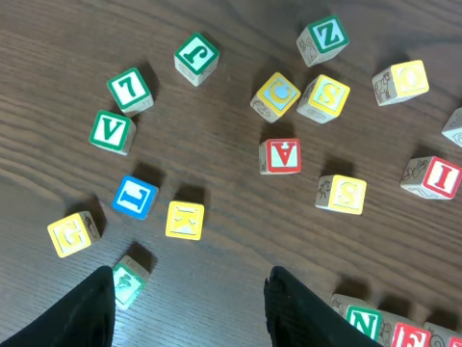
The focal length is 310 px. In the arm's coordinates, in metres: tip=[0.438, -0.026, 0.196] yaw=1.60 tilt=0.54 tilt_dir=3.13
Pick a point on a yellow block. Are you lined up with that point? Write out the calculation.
Yellow block: pixel (187, 212)
Spot straight below the gripper: (180, 231)
Offset right in the image: about 0.004 m
Offset up in the image: about 0.017 m
Image right, in the arm's axes = (cos(yaw), sin(yaw)) = (cos(1.60), sin(1.60)) = (-0.029, 1.000)
Image up, in the arm's axes = (-sin(yaw), cos(yaw)) = (-1.000, -0.029)
Move = offset right * image right + offset up * image up = 0.004 * (-0.029, 1.000) + 0.017 * (-1.000, -0.029) = (-0.017, 0.004) m
New position = tip + move = (0.438, -0.026) + (-0.017, 0.004) = (0.421, -0.022) m
Distance to move = sqrt((-0.017)^2 + 0.004^2) = 0.017 m
Lined up (within 0.02 m)? 0.017 < 0.02, so yes
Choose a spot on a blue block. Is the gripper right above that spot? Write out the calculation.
Blue block: pixel (135, 197)
Spot straight below the gripper: (180, 231)
Offset right in the image: about -0.039 m
Offset up in the image: about 0.029 m
Image right, in the arm's axes = (cos(yaw), sin(yaw)) = (cos(1.60), sin(1.60)) = (-0.029, 1.000)
Image up, in the arm's axes = (-sin(yaw), cos(yaw)) = (-1.000, -0.029)
Move = offset right * image right + offset up * image up = -0.039 * (-0.029, 1.000) + 0.029 * (-1.000, -0.029) = (-0.028, -0.040) m
New position = tip + move = (0.438, -0.026) + (-0.028, -0.040) = (0.410, -0.066) m
Distance to move = sqrt((-0.028)^2 + (-0.040)^2) = 0.049 m
Lined up (within 0.02 m)? 0.049 >= 0.02, so no
